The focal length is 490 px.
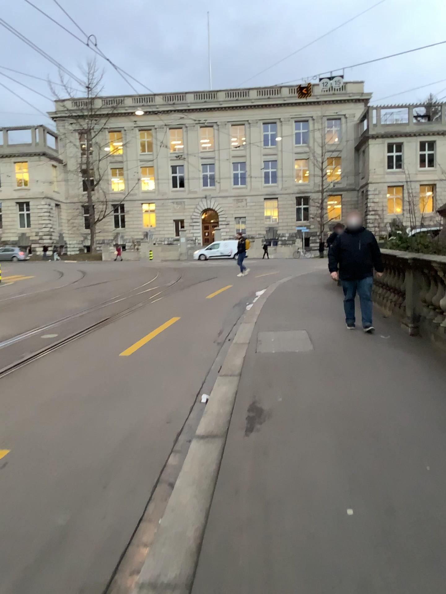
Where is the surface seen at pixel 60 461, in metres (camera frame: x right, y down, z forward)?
(-1.15, 1.22, 3.51)

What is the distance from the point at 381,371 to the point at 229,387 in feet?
5.09

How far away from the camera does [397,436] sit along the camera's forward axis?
344 centimetres

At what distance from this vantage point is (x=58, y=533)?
264 cm

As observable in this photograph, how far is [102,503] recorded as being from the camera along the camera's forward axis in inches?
116

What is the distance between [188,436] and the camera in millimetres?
3969

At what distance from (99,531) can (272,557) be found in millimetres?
984

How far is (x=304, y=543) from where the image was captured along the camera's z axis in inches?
91.3

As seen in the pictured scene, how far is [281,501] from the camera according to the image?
2.69 m

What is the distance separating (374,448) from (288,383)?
1.53 meters

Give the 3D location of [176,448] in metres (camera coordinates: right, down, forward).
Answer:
(-0.35, 1.20, 3.75)

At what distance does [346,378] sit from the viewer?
15.7 feet

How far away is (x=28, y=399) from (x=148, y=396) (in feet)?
3.83

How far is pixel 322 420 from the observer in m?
3.79

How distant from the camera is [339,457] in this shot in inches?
125

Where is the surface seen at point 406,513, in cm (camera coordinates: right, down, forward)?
(95, 114, 252)
